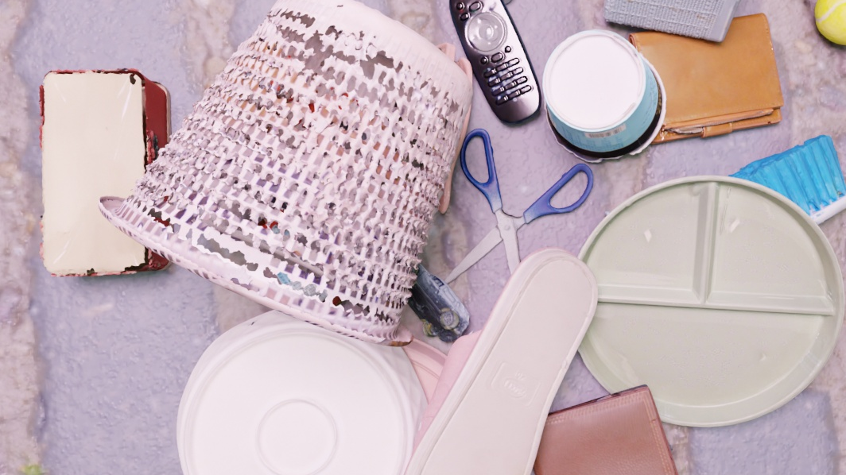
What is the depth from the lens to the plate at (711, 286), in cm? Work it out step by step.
Edge pixels: (593, 317), (844, 317)
True size parallel to the image plane ≈ 21.7 cm
Apparent size = 844 - 593 = 251 px
Focal length ≈ 730 px
Depth = focal length × true size / apparent size = 730 × 21.7 / 251 = 63.1 cm
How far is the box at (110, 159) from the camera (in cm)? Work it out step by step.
Edge pixels: (103, 69), (103, 276)
True size parallel to the image plane ≈ 17.0 cm
Apparent size = 276 - 69 = 207 px
Depth = focal length × true size / apparent size = 730 × 17.0 / 207 = 60.0 cm
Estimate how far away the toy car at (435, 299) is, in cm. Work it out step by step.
Edge pixels: (416, 272), (464, 334)
True size parallel to the image plane ≈ 6.9 cm
Apparent size = √((464 - 416)² + (334 - 272)²) = 78 px
Depth = focal length × true size / apparent size = 730 × 6.9 / 78 = 64.6 cm
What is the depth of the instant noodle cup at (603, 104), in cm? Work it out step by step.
Edge pixels: (598, 30), (598, 162)
True size parallel to the image plane ≈ 11.1 cm
Apparent size = 162 - 30 = 132 px
Depth = focal length × true size / apparent size = 730 × 11.1 / 132 = 61.4 cm
